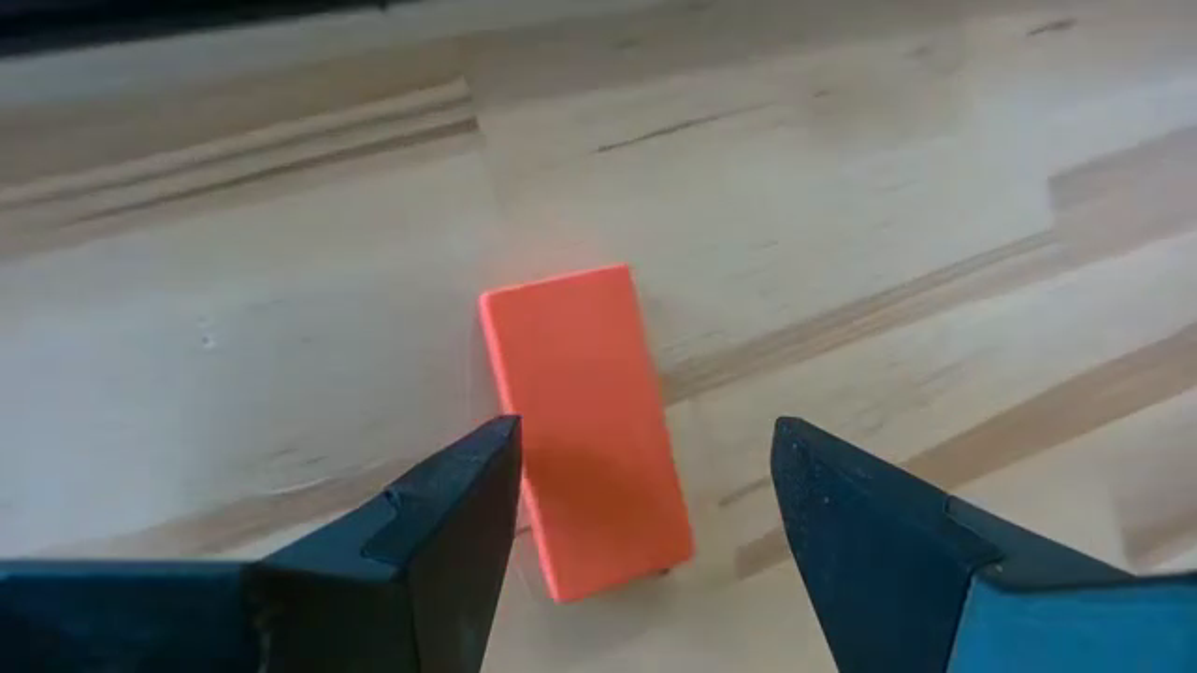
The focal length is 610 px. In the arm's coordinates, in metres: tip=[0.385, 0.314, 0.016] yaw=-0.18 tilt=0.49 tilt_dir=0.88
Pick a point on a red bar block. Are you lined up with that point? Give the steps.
Red bar block: at (584, 429)
Going straight down, the gripper lands at: (640, 442)
Gap right in the image ≈ -0.012 m
Gap up in the image ≈ 0.002 m
Image right, in the arm's axes = (cos(yaw), sin(yaw)) = (cos(-0.18), sin(-0.18)) = (0.984, -0.179)
Image up, in the arm's axes = (-sin(yaw), cos(yaw)) = (0.179, 0.984)
Move = gap right × image right + gap up × image up = -0.012 × (0.984, -0.179) + 0.002 × (0.179, 0.984) = (-0.011, 0.004) m
Goal = tip + move = (0.385, 0.314) + (-0.011, 0.004) = (0.374, 0.318) m
Length of the move = √((-0.011)² + 0.004²) = 0.012 m
Lined up (within 0.02 m)? 0.012 < 0.02, so yes
